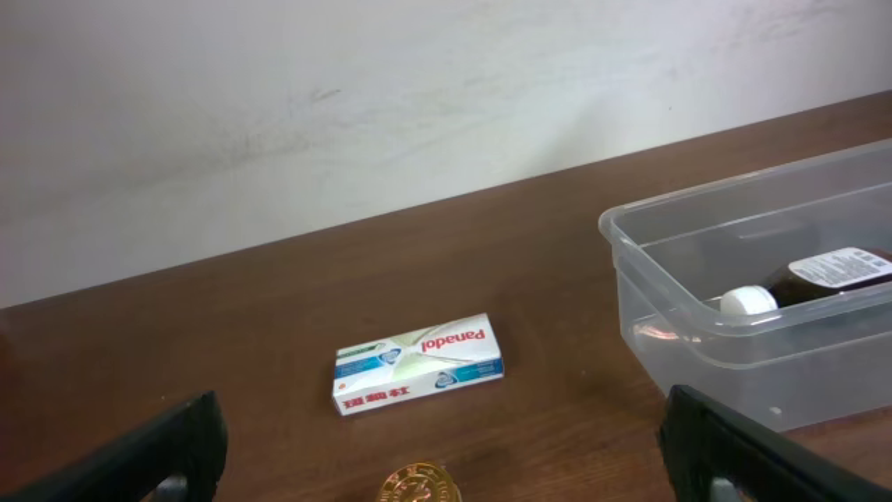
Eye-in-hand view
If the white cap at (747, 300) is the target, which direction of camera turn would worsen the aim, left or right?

Left

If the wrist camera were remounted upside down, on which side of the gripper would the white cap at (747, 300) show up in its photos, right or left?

Left

